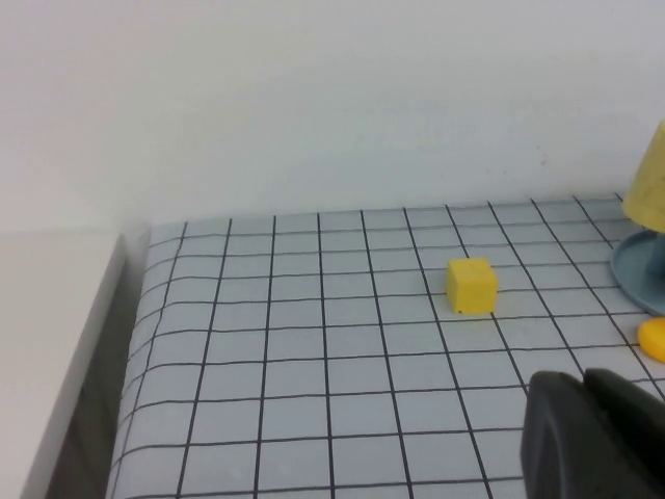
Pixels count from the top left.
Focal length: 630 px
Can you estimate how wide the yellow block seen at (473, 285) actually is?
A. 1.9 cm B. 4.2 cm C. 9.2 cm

B.

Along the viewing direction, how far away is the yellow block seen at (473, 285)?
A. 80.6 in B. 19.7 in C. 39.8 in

B.

